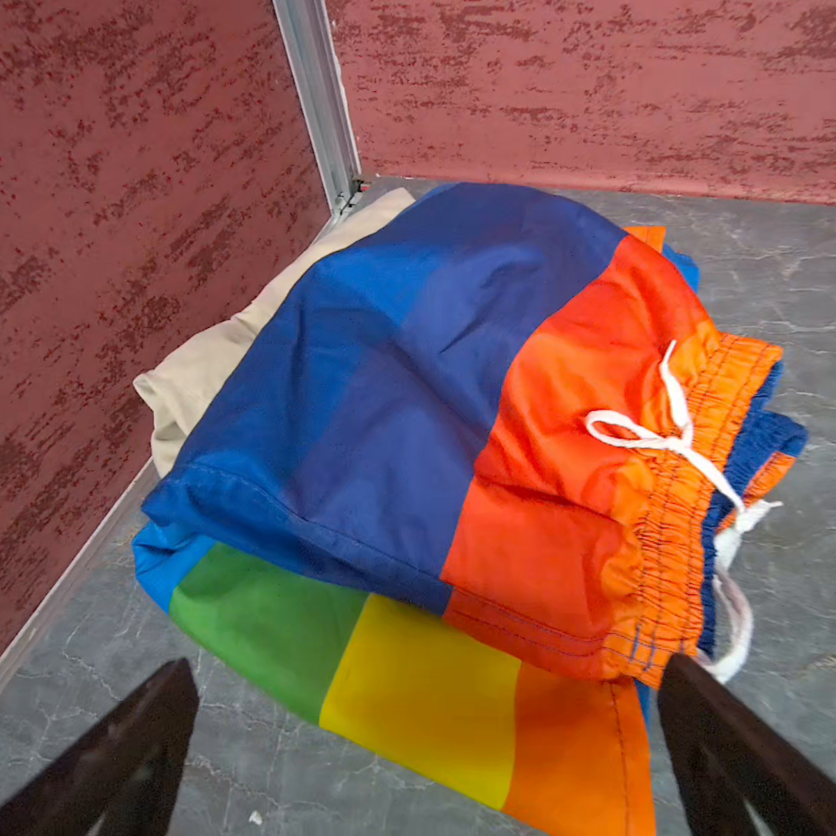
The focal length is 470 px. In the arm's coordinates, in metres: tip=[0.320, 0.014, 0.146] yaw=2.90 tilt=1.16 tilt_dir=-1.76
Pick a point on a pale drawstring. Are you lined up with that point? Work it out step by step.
Pale drawstring: at (730, 660)
Where the gripper would land, going straight down: (450, 747)
Offset right in the picture: about 0.109 m
Offset up in the picture: about 0.026 m
Picture right, in the arm's axes = (cos(yaw), sin(yaw)) = (cos(2.90), sin(2.90)) = (-0.971, 0.239)
Picture up, in the arm's axes = (-sin(yaw), cos(yaw)) = (-0.239, -0.971)
Move = offset right * picture right + offset up * picture up = 0.109 * (-0.971, 0.239) + 0.026 * (-0.239, -0.971) = (-0.112, 0.001) m
Goal = tip + move = (0.320, 0.014) + (-0.112, 0.001) = (0.208, 0.015) m
Length of the move = sqrt((-0.112)^2 + 0.001^2) = 0.112 m
Lined up (within 0.02 m)? 0.112 >= 0.02, so no
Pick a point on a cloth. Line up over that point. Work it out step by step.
Cloth: at (391, 457)
Where the gripper would land, going straight down: (450, 747)
Offset right in the picture: about -0.017 m
Offset up in the picture: about 0.087 m
Picture right, in the arm's axes = (cos(yaw), sin(yaw)) = (cos(2.90), sin(2.90)) = (-0.971, 0.239)
Picture up, in the arm's axes = (-sin(yaw), cos(yaw)) = (-0.239, -0.971)
Move = offset right * picture right + offset up * picture up = -0.017 * (-0.971, 0.239) + 0.087 * (-0.239, -0.971) = (-0.004, -0.089) m
Goal = tip + move = (0.320, 0.014) + (-0.004, -0.089) = (0.316, -0.075) m
Length of the move = sqrt((-0.004)^2 + (-0.089)^2) = 0.089 m
Lined up before the move (within 0.02 m)? 0.089 >= 0.02, so no
